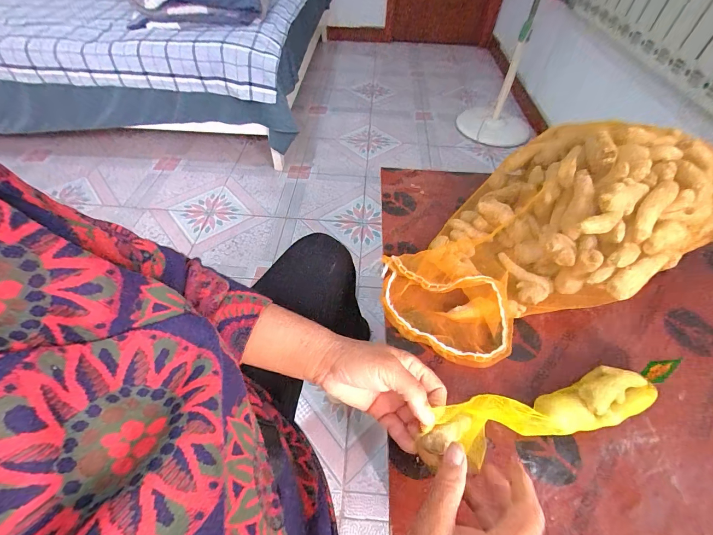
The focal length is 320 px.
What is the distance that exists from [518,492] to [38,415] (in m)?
0.298

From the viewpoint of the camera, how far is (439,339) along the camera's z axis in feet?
1.421

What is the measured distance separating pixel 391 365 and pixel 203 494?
0.551ft

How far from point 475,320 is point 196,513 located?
15.10 inches

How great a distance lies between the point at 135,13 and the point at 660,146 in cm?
170.9

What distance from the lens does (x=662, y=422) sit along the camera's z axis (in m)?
0.384

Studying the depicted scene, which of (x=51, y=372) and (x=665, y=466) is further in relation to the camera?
(x=665, y=466)

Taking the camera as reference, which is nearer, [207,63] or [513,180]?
[513,180]

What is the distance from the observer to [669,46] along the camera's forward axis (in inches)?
42.65

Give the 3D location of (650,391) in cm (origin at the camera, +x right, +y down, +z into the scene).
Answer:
(34.6, 14.6, 37.4)

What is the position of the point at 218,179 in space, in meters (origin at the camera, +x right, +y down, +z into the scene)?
(-0.604, -0.386, 1.395)

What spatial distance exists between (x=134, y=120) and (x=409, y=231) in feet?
4.690

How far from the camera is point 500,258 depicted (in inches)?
21.03

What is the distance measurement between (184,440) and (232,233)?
1.126m

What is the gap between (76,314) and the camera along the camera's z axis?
0.175 m

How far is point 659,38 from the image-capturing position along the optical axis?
3.743ft

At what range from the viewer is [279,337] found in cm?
31.8

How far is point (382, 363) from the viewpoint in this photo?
284 mm

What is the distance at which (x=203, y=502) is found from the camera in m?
0.149

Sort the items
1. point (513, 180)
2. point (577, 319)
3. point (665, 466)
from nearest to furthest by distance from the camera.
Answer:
1. point (665, 466)
2. point (577, 319)
3. point (513, 180)

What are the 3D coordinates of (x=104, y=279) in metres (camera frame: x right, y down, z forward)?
(-0.146, 0.007, 0.184)

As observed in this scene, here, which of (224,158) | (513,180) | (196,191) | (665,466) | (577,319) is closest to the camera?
(665,466)
